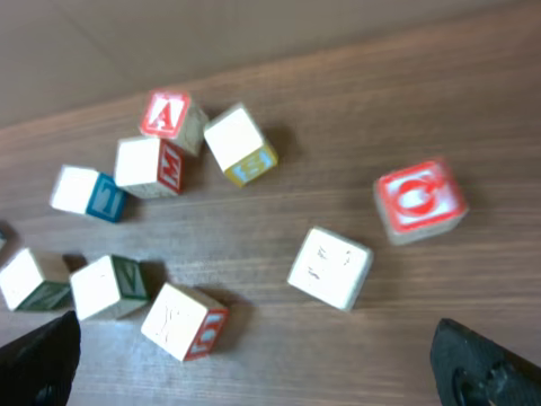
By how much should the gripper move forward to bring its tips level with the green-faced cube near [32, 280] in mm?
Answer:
approximately 115 mm
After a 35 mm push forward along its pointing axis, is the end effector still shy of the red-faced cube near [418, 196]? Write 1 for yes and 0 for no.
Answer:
1
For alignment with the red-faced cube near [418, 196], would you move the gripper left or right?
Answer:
right
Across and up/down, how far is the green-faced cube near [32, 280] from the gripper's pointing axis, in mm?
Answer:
142 mm left, then 69 mm down
